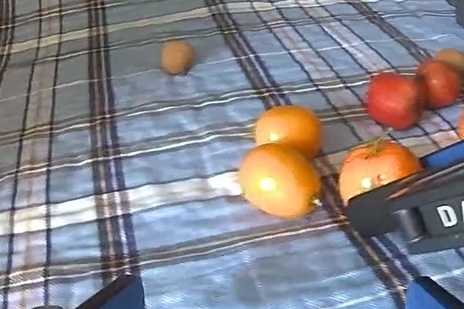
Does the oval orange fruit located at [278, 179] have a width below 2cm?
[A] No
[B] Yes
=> A
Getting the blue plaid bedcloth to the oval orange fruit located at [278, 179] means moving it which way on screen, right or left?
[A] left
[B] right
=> B
